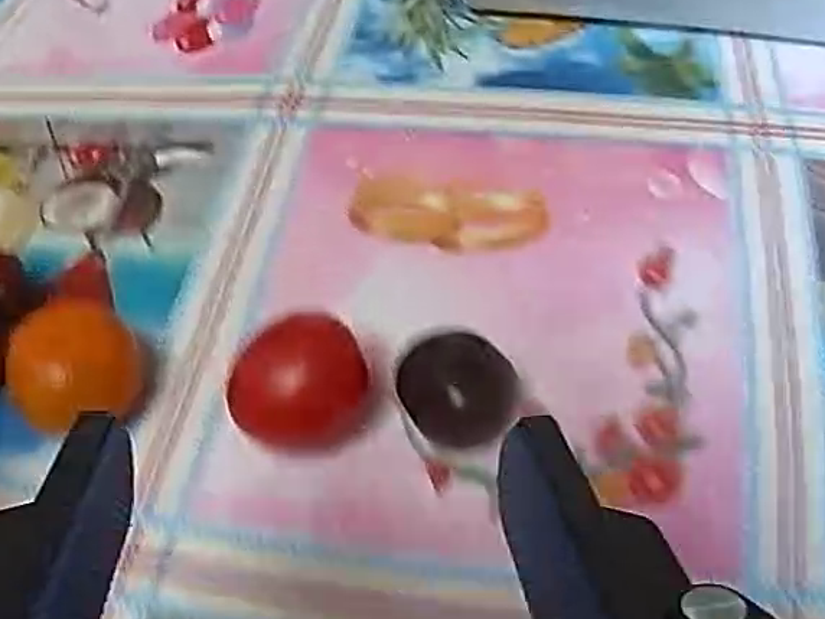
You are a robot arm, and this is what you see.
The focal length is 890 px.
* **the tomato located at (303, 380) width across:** 3.2 cm
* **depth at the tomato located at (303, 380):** 18.5 cm
